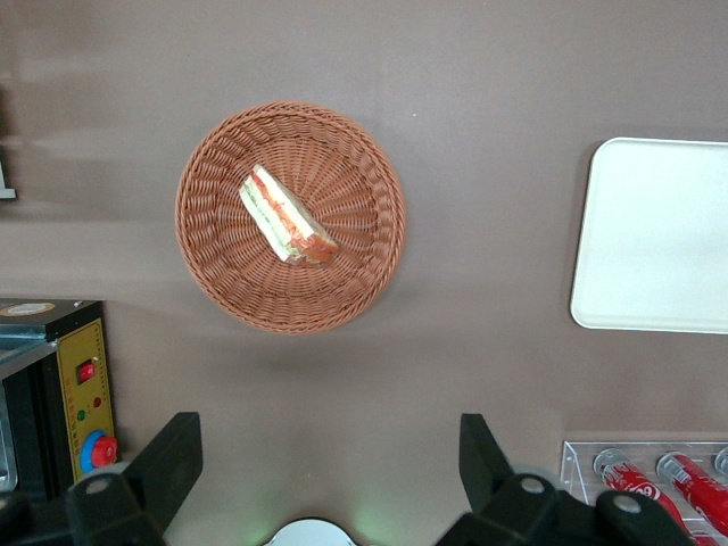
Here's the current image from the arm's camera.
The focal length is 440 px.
<question>Compared with the cream tray @ (660, 239), is the reddish-brown wicker basket @ (217, 262) further right or left in the photo?</question>
<answer>left</answer>
<question>which direction does the sandwich need to be dragged to reach the cream tray @ (660, 239), right or left?</question>
<answer>right</answer>
<question>Hey, can you tell me if the reddish-brown wicker basket @ (217, 262) is wider than 200 mm?</question>
<answer>Yes</answer>
